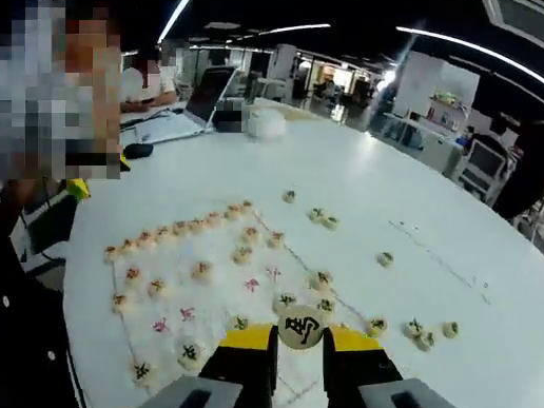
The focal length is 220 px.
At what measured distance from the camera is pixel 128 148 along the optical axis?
0.533 meters

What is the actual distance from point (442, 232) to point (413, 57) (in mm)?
5102

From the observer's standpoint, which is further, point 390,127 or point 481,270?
point 390,127

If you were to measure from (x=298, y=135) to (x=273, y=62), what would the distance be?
542.4 centimetres

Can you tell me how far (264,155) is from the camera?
1.973ft

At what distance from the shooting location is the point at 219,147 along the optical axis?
0.631m

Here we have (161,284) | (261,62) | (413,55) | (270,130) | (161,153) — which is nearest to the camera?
(161,284)

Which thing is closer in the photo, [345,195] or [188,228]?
[188,228]

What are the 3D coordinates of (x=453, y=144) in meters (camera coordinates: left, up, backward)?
(-2.291, 0.833, -2.090)

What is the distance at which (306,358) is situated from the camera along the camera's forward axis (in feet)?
0.591

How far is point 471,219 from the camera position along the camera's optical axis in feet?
1.483

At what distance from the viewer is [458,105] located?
7.753ft

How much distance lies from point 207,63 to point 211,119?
564.6 centimetres

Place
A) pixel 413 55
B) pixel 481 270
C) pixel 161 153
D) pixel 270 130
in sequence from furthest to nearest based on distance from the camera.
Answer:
1. pixel 413 55
2. pixel 270 130
3. pixel 161 153
4. pixel 481 270

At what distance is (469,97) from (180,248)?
414.2cm

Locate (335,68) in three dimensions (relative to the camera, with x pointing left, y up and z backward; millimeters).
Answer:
(-1452, 3422, -4629)

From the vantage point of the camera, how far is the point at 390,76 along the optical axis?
3906mm

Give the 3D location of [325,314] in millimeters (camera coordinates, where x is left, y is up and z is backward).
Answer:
(-56, -121, -217)

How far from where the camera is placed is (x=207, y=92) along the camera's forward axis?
2.557 ft

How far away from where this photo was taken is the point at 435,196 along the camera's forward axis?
536 millimetres

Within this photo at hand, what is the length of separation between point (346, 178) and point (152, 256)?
1.515ft

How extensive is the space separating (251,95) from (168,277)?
139.2 cm

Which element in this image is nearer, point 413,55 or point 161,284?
point 161,284
